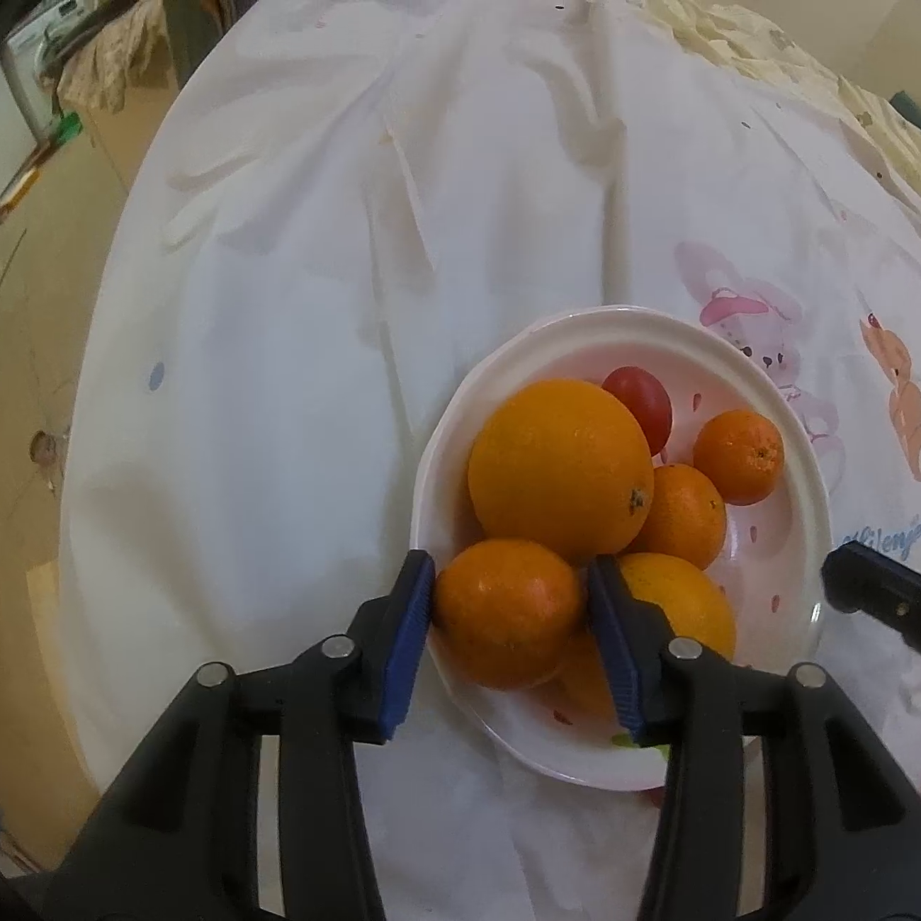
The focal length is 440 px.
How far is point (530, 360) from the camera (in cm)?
16.0
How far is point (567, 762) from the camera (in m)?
0.121
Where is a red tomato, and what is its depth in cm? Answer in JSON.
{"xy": [646, 397], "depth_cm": 16.3}
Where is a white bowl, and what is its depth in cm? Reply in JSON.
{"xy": [768, 567], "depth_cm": 18.4}
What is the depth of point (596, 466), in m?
0.121
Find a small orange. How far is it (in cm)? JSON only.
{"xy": [740, 455], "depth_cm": 16.3}
